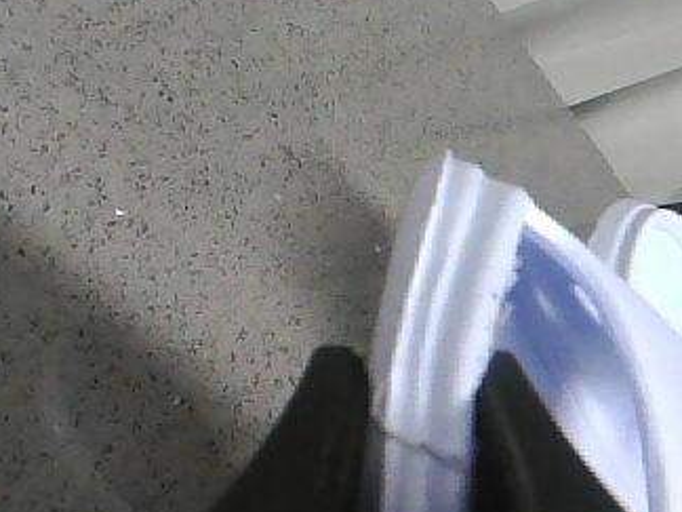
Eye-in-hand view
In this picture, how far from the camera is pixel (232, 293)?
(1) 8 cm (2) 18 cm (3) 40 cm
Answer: (3) 40 cm
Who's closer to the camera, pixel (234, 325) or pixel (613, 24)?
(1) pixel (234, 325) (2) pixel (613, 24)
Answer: (1) pixel (234, 325)
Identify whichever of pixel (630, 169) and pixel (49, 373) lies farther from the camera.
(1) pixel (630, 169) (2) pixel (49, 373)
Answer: (1) pixel (630, 169)
